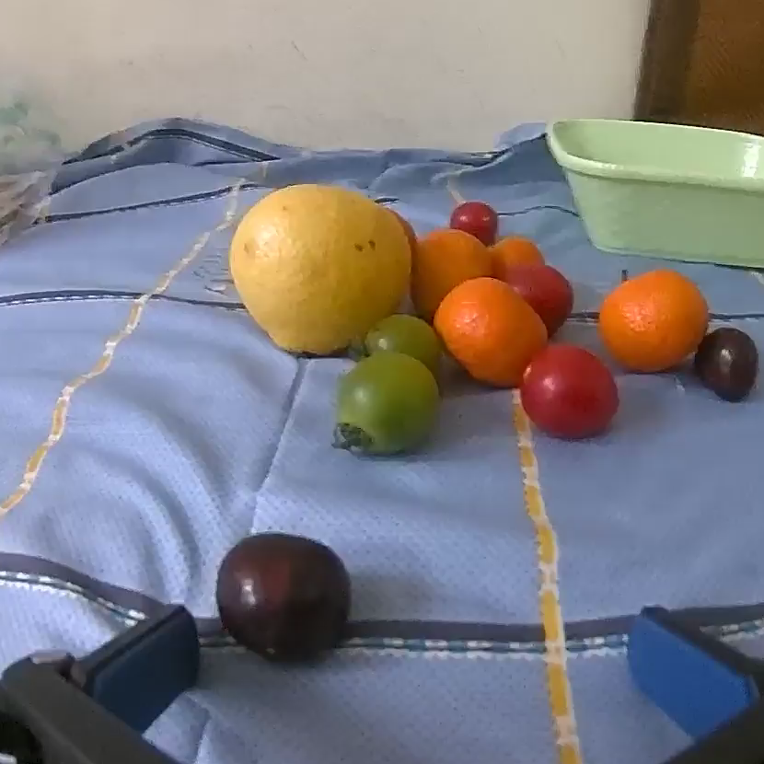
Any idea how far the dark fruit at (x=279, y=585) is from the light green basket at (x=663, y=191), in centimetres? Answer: That's roughly 28.4 centimetres.
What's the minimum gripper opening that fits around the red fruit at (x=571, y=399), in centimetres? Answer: Around 2.9 centimetres across.
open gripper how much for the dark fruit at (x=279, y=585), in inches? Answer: I'd say 1.1 inches.
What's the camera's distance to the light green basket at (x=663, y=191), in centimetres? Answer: Close to 31.3 centimetres.
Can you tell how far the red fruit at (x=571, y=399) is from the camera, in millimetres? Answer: 195 millimetres, roughly.
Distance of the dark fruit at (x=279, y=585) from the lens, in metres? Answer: Estimated at 0.130 metres.
